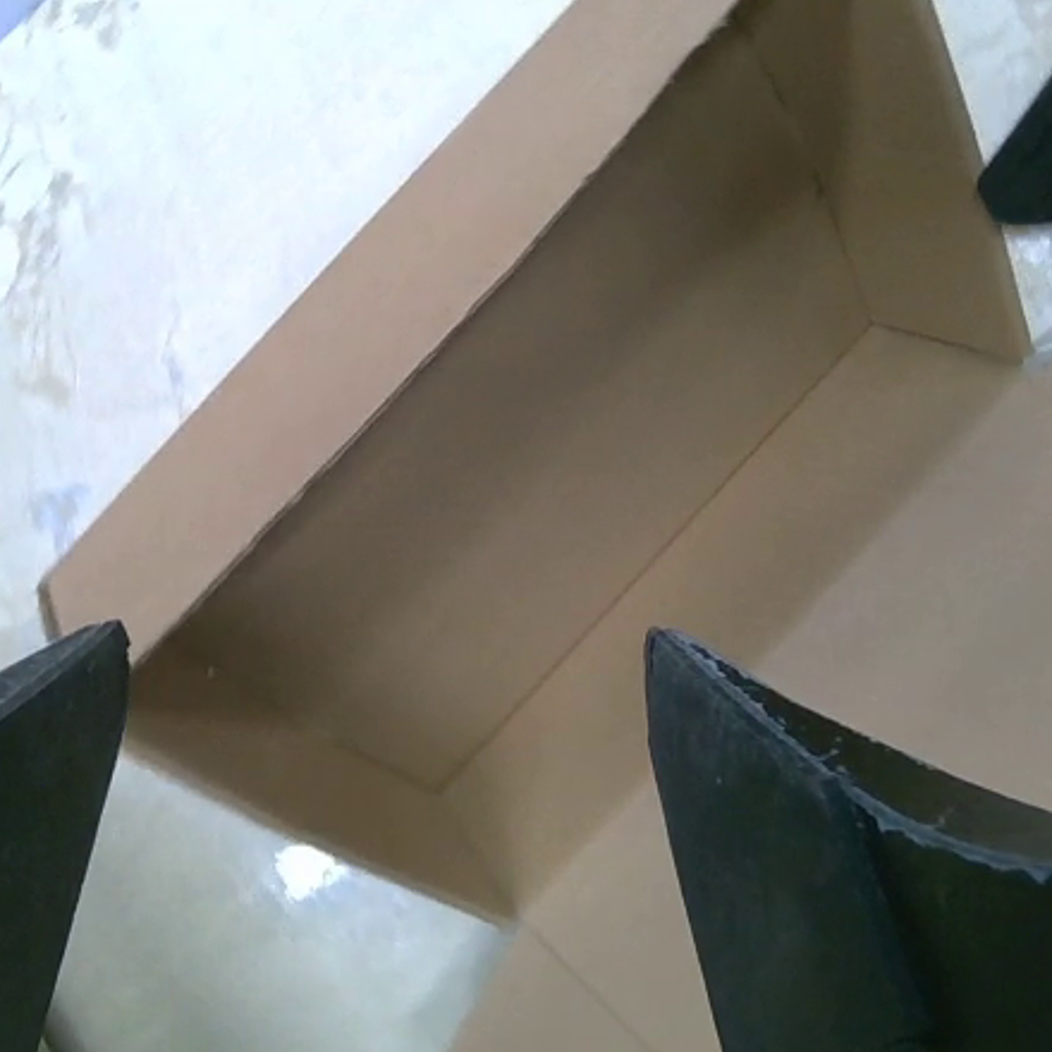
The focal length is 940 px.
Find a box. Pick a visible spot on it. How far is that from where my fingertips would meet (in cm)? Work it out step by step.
Where the fingertips would meet: at (382, 645), depth: about 14.8 cm
Box: at (634, 369), depth: about 30.7 cm
Ahead = object depth - fingertip depth = 30.7 - 14.8 = 15.9 cm
Right of the fingertips: about 7.4 cm
Down from the fingertips: about -6.4 cm
Distance = sqrt(ahead^2 + right^2 + down^2) = sqrt(15.9^2 + 7.4^2 + (-6.4)^2) = 18.7 cm
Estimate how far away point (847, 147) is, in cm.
28.4
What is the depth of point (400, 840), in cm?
29.2
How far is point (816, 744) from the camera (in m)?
0.096
